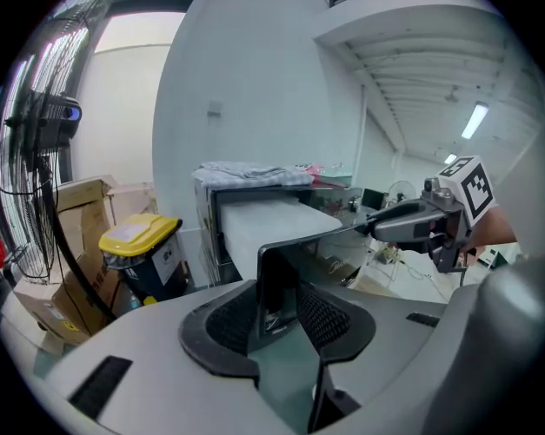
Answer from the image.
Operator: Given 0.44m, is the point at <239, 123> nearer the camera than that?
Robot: No
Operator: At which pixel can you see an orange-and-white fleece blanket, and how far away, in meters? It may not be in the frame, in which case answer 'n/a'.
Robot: n/a
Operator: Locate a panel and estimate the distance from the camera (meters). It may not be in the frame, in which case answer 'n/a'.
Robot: <279, 269>, 0.09m
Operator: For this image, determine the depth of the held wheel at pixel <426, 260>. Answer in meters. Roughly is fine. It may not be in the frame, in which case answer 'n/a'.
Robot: n/a
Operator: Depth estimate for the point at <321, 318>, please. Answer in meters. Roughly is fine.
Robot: 0.07m
